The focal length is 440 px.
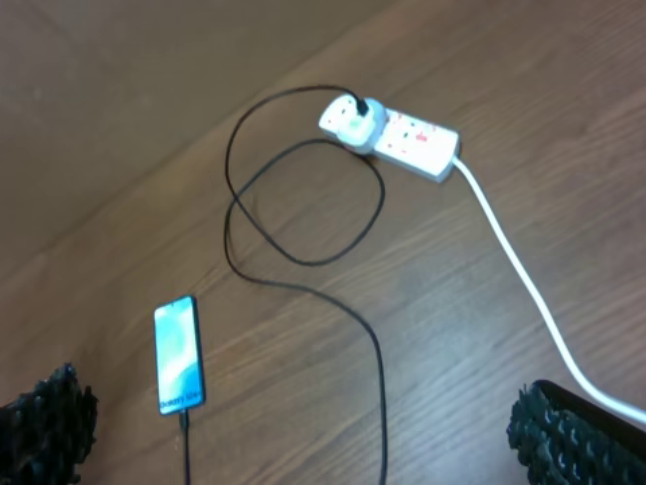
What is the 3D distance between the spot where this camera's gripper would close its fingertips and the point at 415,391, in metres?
0.431

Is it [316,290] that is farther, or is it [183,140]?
[183,140]

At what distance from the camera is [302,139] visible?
0.681 m

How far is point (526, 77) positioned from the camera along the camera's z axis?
0.570 m

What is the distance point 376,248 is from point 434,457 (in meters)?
0.249

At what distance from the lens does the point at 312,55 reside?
2.414 ft

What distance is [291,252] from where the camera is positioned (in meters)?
0.618

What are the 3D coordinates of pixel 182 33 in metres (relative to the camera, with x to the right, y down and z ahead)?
(-0.205, -0.305, 0.627)

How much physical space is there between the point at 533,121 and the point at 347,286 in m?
0.310

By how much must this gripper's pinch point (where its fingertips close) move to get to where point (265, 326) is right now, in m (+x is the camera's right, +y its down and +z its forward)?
(-0.076, 0.080, 0.498)

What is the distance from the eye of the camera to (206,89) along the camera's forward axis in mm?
714

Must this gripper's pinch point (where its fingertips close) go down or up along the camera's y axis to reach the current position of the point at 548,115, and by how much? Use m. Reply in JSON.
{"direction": "up", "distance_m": 0.192}

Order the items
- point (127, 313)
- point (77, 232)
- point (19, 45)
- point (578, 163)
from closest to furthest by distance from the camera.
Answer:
point (578, 163) → point (19, 45) → point (127, 313) → point (77, 232)

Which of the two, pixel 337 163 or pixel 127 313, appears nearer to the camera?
pixel 337 163

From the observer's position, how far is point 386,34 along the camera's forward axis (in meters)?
0.688

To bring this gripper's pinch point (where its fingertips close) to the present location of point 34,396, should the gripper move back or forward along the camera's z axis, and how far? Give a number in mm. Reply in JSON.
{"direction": "back", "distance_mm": 17}

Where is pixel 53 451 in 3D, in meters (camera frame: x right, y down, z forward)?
(-0.050, 0.038, 0.079)

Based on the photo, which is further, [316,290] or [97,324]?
[97,324]

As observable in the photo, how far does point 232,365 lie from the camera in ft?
1.946

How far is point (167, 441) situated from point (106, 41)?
1.833 ft

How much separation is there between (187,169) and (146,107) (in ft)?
0.397

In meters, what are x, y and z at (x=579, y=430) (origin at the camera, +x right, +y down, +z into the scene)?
(0.046, 0.034, 0.079)

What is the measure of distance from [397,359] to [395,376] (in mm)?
20

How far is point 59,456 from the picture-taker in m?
0.081

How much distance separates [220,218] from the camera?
2.268 feet

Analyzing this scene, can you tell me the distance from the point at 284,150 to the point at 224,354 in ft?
1.057

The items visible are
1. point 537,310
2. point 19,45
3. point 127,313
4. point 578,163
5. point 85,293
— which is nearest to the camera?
point 537,310
